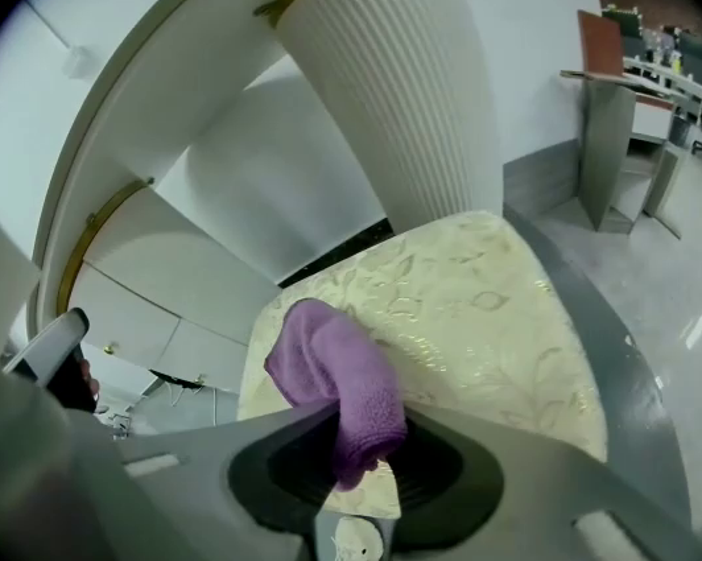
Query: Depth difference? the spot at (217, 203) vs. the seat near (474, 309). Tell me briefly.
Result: 52.0 cm farther.
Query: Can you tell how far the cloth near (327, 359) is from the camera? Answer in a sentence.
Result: Its depth is about 11.1 cm.
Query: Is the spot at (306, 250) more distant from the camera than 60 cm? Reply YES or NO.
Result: YES
